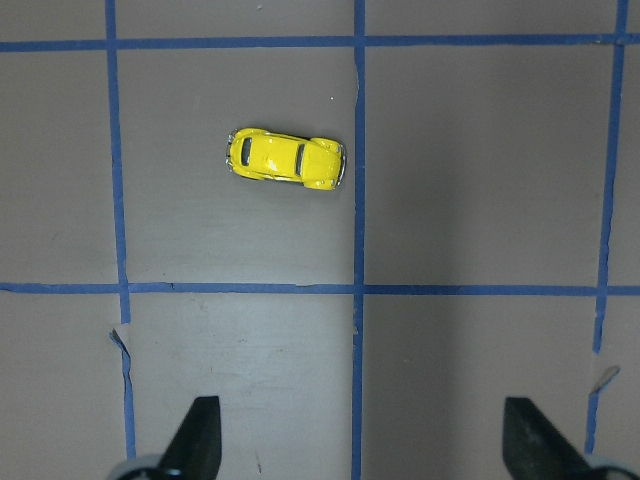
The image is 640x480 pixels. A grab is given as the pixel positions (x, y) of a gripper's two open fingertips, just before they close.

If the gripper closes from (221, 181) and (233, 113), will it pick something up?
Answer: No

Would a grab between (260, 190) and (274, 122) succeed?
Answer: Yes

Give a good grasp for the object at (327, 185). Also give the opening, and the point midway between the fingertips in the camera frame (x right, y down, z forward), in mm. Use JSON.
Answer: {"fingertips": [[281, 192], [291, 125]], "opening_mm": 64, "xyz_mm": [-37, -77, 447]}

